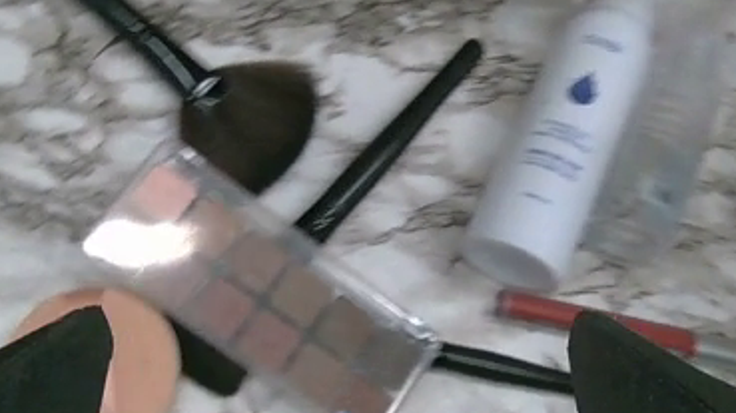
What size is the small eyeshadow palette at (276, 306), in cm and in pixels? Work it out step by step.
Physical span ~ 12.8 cm
Edges: (124, 192), (400, 399)
Span in pixels = sqrt((400 - 124)**2 + (399 - 192)**2) = 345 px
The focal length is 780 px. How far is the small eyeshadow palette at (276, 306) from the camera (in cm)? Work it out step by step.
Depth = focal length * physical span / span in pixels = 780 * 12.8 / 345 = 28.9 cm
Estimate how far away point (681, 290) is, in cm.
36.6
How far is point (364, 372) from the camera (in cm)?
29.6
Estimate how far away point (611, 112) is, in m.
0.326
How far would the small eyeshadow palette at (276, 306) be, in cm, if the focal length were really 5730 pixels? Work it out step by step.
Depth = focal length * physical span / span in pixels = 5730 * 12.8 / 345 = 212.6 cm
